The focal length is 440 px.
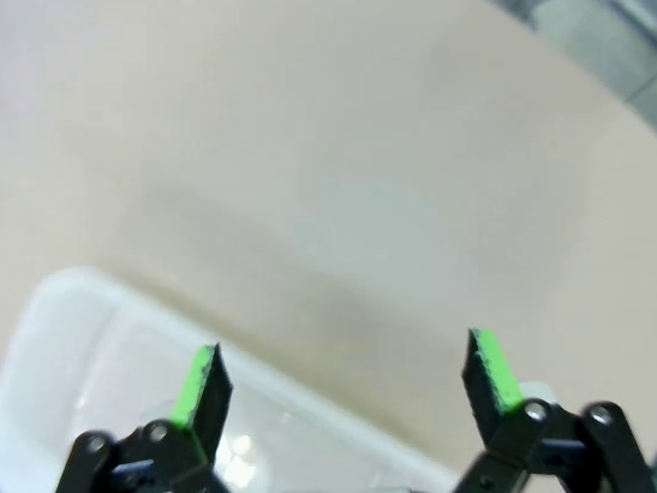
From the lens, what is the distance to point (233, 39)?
35.0 cm

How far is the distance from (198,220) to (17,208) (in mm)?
187

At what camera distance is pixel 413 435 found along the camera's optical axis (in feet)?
1.122

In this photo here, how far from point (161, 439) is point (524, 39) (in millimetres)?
430

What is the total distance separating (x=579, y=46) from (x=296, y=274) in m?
1.448

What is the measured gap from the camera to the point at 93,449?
0.087 m

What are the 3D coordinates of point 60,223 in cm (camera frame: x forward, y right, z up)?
(33.7, -23.7, 2.0)

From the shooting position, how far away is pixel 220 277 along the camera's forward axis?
13.44 inches

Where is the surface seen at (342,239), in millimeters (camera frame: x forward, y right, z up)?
(346, 11, 5)

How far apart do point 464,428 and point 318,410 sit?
5.00 inches

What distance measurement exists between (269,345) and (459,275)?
0.538ft

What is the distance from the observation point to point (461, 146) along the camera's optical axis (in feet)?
1.160

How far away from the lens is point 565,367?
34.9cm

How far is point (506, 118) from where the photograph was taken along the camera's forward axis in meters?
0.357

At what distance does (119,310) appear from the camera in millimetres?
337

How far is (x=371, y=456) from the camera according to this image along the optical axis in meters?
0.340

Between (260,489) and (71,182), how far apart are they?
0.314 m

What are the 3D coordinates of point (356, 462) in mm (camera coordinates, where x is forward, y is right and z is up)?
(339, 23, -182)
